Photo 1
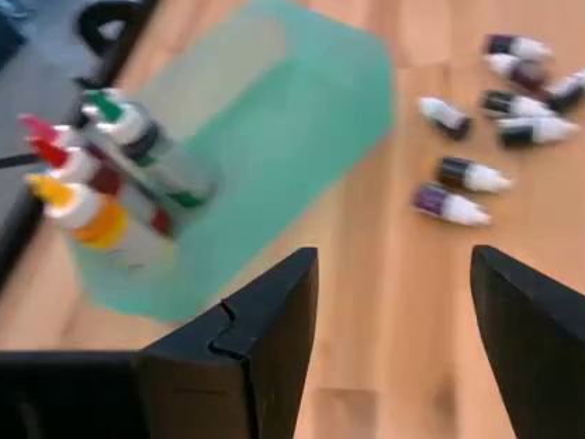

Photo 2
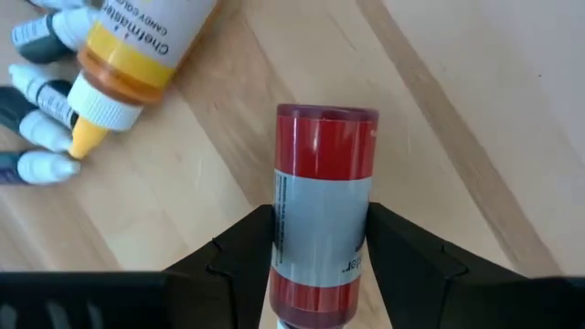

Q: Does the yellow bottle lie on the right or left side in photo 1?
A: left
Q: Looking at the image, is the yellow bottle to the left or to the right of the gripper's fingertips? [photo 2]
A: left
